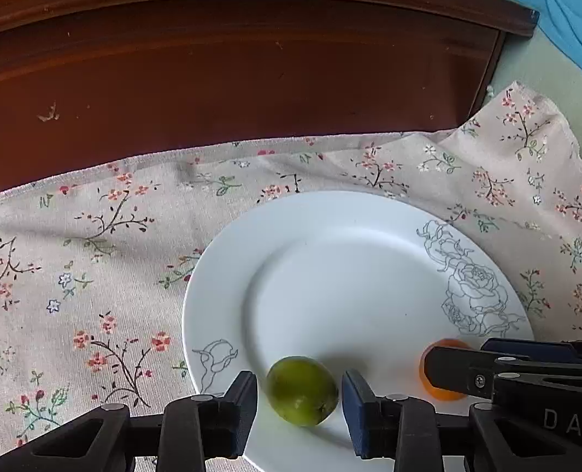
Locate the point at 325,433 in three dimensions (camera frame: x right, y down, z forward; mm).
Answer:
(16, 89, 168)

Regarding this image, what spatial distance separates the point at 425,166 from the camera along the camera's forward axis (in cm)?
34.3

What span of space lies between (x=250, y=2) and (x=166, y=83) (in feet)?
0.248

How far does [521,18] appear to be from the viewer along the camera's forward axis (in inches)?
11.20

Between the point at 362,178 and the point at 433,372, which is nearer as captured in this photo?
the point at 433,372

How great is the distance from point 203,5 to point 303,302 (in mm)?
190

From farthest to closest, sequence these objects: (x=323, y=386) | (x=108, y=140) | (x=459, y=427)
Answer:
(x=108, y=140), (x=323, y=386), (x=459, y=427)

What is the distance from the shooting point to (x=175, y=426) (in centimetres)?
8.3

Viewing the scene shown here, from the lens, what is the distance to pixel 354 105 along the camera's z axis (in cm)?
32.1

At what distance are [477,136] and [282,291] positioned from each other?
0.261 metres

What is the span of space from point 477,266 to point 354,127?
159 mm

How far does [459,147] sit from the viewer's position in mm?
376

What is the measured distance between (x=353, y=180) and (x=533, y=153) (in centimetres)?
18.0

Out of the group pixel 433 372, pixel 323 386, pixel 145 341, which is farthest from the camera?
pixel 145 341

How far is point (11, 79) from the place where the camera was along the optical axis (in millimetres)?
197

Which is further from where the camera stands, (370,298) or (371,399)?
(370,298)

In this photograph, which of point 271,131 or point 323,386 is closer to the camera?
point 323,386

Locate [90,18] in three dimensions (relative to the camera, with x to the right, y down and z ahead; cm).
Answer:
(-11.7, -13.1, 19.5)

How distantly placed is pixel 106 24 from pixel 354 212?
0.202m

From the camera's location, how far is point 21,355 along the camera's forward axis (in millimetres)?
179

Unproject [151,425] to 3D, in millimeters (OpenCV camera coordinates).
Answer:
(-36, 47, 90)

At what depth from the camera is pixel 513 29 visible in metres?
0.291

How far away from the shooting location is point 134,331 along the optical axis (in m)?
0.201
